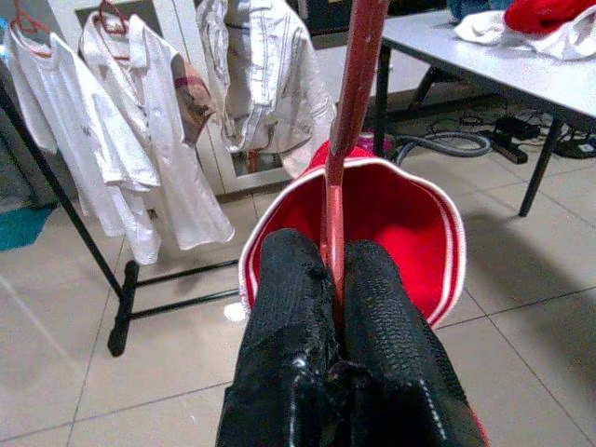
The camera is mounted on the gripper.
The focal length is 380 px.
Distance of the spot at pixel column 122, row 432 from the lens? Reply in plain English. From where the picture was taken, the spot at pixel column 122, row 432 is about 0.860 m away.
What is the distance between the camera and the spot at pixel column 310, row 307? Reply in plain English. The spot at pixel column 310, row 307 lies at roughly 0.064 m from the camera.
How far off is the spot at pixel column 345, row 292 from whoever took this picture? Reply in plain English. In this image, the depth of the spot at pixel column 345, row 292 is roughly 0.075 m.
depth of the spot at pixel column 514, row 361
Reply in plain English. In this image, the depth of the spot at pixel column 514, row 361 is roughly 0.882 m.
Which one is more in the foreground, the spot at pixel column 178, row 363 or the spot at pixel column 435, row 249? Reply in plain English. Between the spot at pixel column 178, row 363 and the spot at pixel column 435, row 249, the lens is nearest to the spot at pixel column 435, row 249.
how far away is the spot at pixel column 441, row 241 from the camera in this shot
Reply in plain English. The spot at pixel column 441, row 241 is at a depth of 0.121 m.
